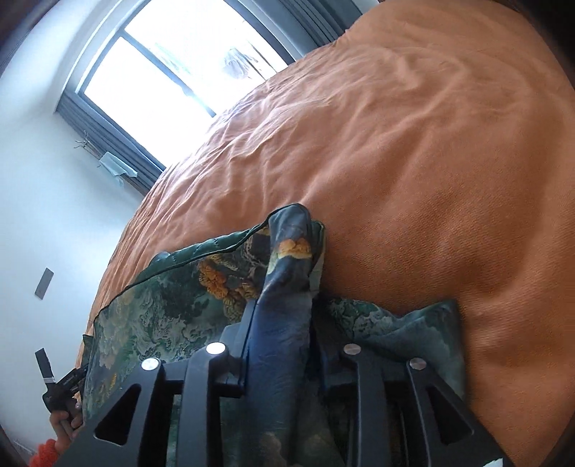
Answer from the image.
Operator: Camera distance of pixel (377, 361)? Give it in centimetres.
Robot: 6.5 centimetres
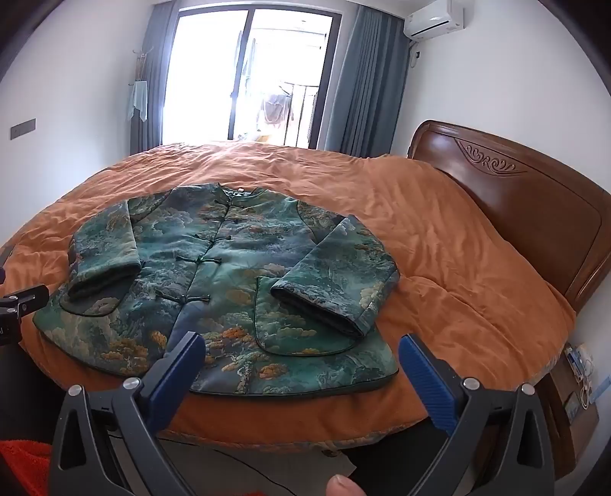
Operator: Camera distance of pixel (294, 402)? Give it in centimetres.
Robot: 24.8 centimetres
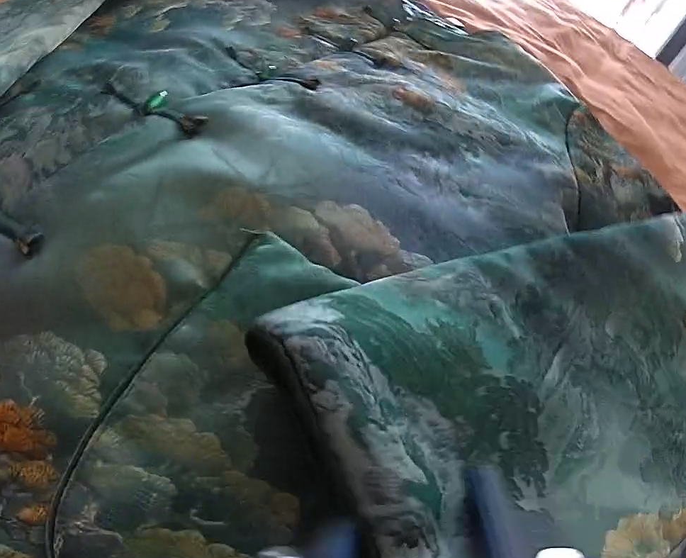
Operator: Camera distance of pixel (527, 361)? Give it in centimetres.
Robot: 13.9 centimetres
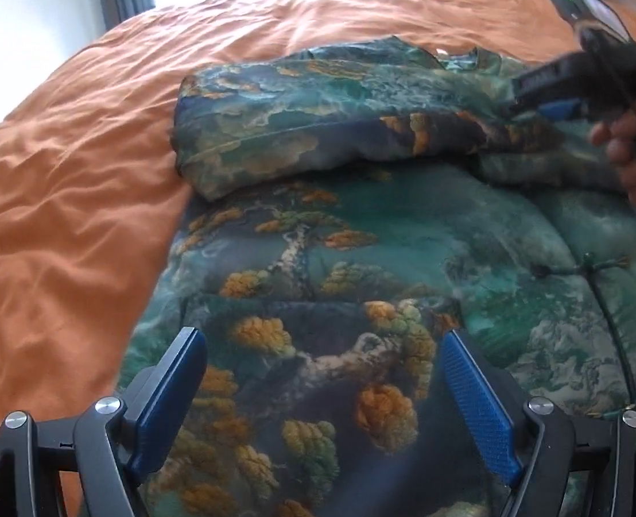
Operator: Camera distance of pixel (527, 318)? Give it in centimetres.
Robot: 17.6 centimetres
